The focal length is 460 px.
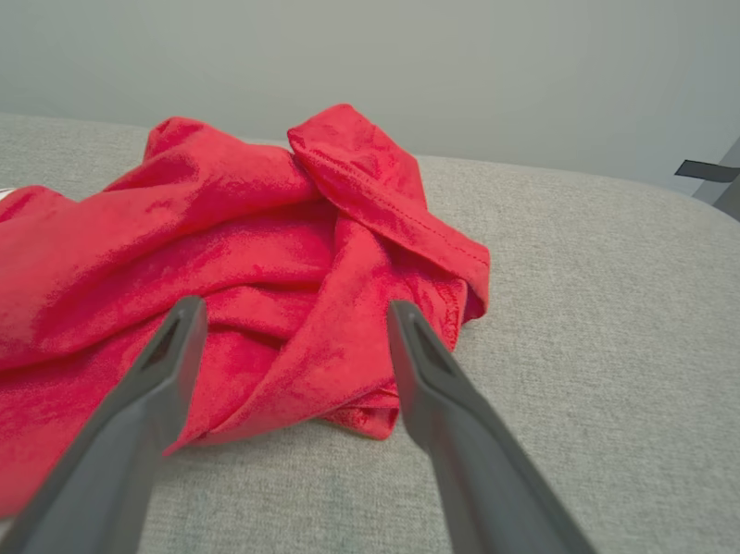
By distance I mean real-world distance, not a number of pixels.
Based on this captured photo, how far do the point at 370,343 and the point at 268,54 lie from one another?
0.415 meters

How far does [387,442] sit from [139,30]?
1.648ft

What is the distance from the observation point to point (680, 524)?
0.614 feet

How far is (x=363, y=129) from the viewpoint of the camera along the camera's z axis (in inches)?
9.03

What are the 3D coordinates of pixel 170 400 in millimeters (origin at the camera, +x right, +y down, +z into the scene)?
(-36, 23, 79)

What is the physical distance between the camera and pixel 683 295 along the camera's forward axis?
0.939ft

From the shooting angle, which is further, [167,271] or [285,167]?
[285,167]

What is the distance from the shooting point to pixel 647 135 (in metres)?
0.534

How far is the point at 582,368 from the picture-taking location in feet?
0.747

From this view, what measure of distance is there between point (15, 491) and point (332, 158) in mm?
174

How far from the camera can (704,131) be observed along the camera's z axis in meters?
0.530

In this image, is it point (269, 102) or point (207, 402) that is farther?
point (269, 102)

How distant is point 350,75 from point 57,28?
0.338 m

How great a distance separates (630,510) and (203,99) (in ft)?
1.724

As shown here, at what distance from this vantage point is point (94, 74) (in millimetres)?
490

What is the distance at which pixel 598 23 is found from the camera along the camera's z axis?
1.484 feet

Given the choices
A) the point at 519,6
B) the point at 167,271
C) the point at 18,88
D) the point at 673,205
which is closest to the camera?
the point at 167,271

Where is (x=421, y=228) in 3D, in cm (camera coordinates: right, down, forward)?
(2.1, -2.0, 19.7)

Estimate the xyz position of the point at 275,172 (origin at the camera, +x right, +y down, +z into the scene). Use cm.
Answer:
(-4.0, -4.5, 19.0)

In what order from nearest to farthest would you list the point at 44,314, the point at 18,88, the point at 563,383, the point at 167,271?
the point at 44,314 < the point at 167,271 < the point at 563,383 < the point at 18,88

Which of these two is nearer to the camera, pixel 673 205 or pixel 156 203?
pixel 156 203

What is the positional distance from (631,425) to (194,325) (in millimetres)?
193

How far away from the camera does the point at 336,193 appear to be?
20.2cm
